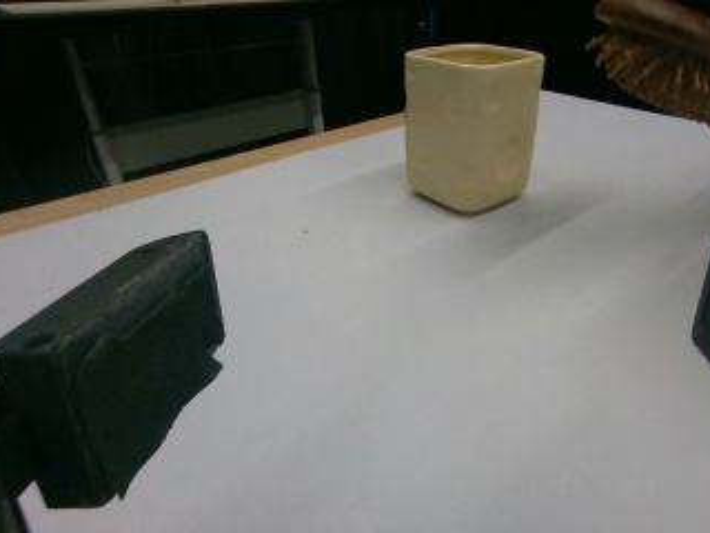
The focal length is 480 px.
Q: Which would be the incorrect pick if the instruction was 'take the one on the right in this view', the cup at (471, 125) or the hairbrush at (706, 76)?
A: the cup
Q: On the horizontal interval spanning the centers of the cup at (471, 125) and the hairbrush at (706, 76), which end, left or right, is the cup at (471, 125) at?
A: left
